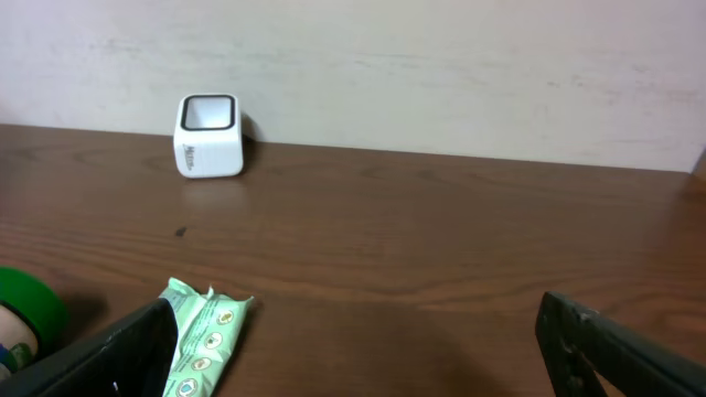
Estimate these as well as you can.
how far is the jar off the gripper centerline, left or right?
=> 21.3 cm left
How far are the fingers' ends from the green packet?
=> About 20.9 cm
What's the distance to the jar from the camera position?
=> About 23.8 cm
